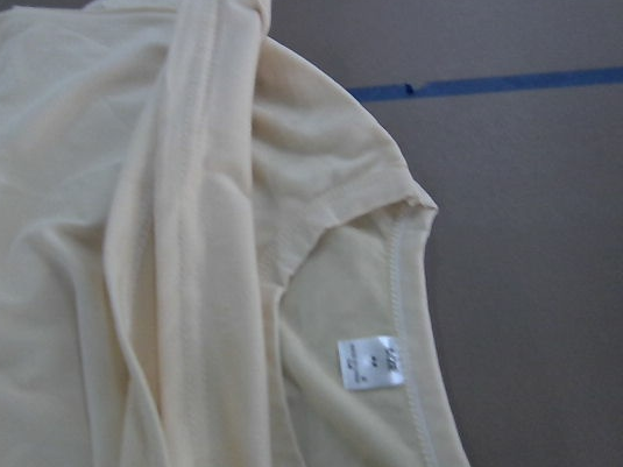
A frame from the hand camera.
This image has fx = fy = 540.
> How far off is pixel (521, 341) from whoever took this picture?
It's roughly 237 mm from the lens.
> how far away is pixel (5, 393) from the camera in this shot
Close to 231 mm.
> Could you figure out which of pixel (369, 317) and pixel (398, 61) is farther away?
Pixel (398, 61), it's more distant.
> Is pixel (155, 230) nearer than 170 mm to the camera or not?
no
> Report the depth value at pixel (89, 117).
271 mm or so.
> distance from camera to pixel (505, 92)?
Depth: 288 mm.
